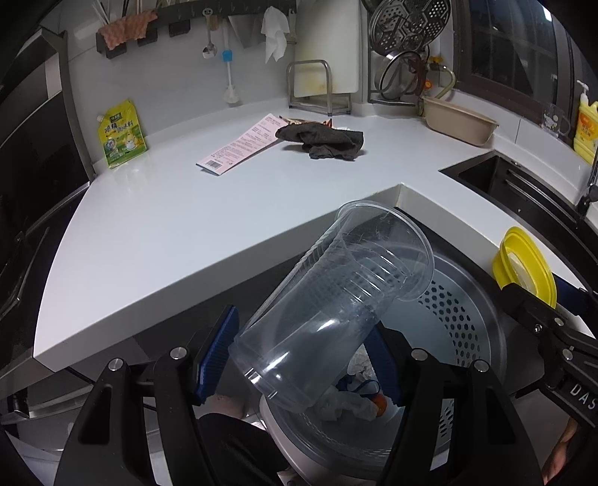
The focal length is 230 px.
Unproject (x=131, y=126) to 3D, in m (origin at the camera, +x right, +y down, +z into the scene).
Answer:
(-0.463, -0.340, 0.437)

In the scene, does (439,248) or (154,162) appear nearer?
(439,248)

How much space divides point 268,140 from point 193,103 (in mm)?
383

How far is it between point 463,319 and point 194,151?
543mm

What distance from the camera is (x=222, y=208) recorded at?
232 millimetres

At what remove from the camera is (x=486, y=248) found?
0.185 metres

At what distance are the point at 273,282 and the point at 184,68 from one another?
648mm

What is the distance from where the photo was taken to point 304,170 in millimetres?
288

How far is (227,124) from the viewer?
56.2 cm

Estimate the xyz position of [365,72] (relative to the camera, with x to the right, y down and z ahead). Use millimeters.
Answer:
(183, -487, 472)

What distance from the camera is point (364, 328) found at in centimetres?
10.1

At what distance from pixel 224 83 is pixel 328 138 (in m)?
0.490

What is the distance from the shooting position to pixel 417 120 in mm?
562

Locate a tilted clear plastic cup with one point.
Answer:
[332, 302]

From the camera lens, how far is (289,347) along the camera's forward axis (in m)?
0.094

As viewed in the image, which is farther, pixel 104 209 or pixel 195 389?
pixel 104 209

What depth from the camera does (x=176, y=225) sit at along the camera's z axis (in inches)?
8.53
